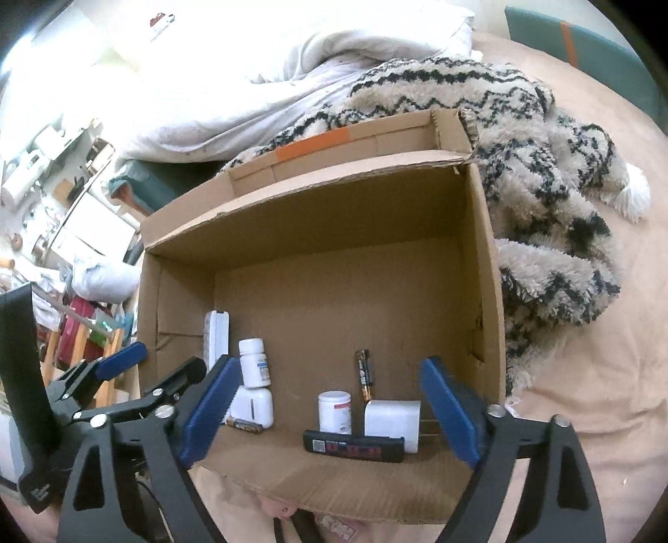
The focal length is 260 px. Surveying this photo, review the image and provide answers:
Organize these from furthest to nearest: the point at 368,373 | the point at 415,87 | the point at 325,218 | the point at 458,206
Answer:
the point at 415,87 → the point at 368,373 → the point at 325,218 → the point at 458,206

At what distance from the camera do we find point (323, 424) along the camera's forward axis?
7.46 inches

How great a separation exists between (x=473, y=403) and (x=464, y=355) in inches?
4.67

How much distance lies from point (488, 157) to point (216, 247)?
10.99 inches

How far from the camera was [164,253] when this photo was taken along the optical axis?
21.8 cm

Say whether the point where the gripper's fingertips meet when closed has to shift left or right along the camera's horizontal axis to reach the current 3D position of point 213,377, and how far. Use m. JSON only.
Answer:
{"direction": "left", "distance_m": 0.048}

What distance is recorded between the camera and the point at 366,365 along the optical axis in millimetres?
206

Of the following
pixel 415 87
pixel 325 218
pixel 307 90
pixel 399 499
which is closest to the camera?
pixel 399 499

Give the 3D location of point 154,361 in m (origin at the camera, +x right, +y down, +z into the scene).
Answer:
(-0.178, 0.072, 0.205)

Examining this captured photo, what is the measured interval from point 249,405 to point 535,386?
26.3cm

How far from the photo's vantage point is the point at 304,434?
185 millimetres

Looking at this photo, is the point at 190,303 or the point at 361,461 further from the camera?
the point at 190,303

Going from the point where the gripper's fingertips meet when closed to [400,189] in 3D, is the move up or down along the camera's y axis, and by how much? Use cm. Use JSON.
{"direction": "up", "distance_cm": 9.3}

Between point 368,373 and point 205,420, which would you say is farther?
point 368,373

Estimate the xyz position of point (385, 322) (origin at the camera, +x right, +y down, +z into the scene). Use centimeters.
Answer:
(4.5, 2.7, 21.0)

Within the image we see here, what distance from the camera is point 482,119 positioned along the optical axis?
21.0cm

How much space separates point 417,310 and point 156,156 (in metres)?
0.555

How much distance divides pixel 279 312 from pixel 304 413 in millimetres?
102

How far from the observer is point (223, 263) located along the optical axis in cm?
26.3

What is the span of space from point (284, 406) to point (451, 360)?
0.161 m

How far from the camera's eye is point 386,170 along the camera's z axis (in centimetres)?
11.9

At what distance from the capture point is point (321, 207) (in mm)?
156

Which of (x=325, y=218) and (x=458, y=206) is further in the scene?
(x=325, y=218)

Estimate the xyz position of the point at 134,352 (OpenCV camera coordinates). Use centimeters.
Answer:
(-18.2, 5.8, 18.0)

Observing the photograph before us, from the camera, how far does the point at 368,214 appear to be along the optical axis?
0.545ft

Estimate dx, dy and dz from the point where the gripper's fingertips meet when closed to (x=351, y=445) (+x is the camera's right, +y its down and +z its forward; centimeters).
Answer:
(1.3, 8.0, 3.8)

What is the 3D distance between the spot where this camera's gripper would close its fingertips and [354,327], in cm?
9.2
